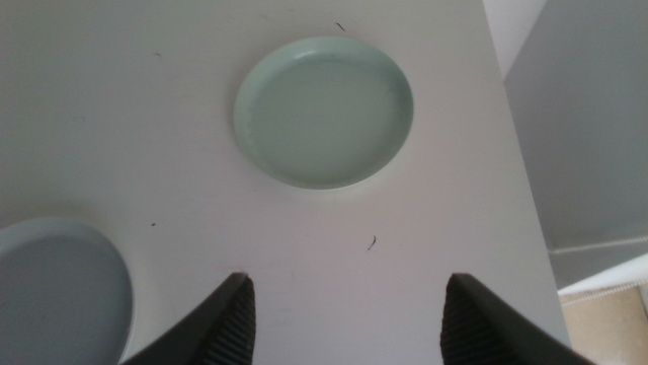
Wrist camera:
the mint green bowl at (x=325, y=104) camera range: 48.9 cm.
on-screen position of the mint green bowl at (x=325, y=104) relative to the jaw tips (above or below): Above.
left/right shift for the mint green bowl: 0.5 cm to the left.
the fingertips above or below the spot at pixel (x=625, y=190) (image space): Below.
